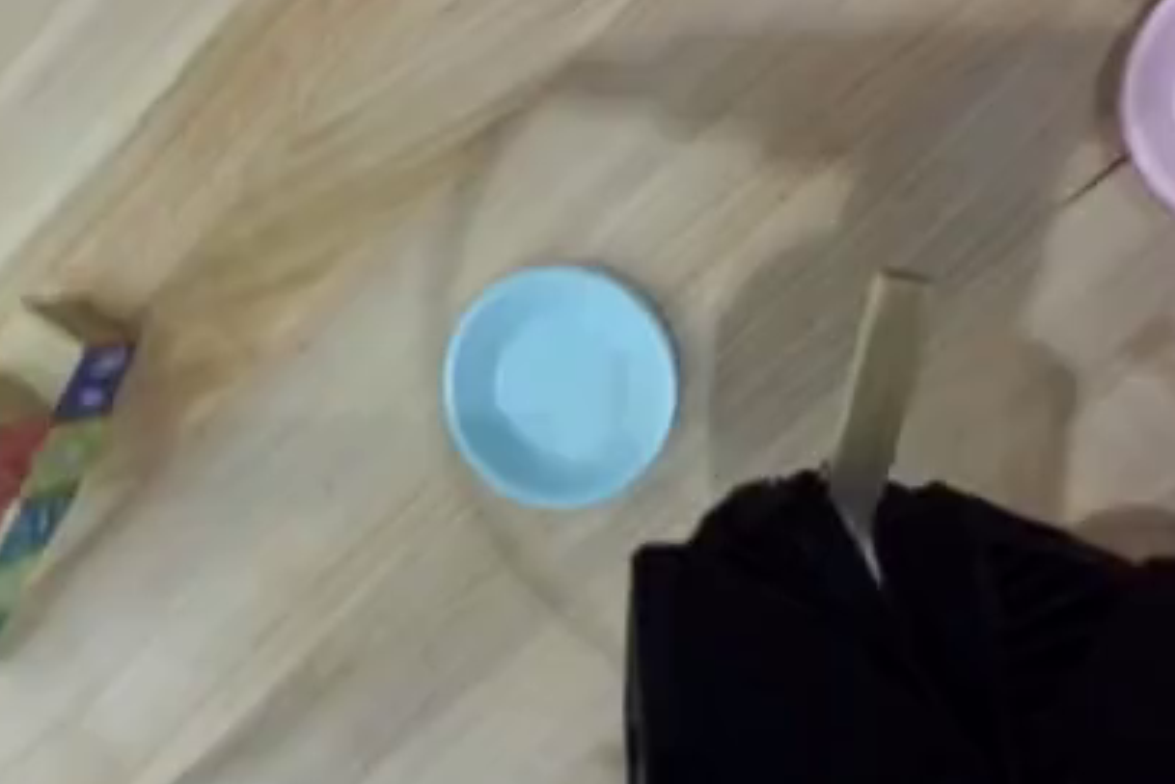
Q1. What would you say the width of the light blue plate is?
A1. I'd put it at 7.9 centimetres.

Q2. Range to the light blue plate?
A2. It's about 35.8 centimetres away.

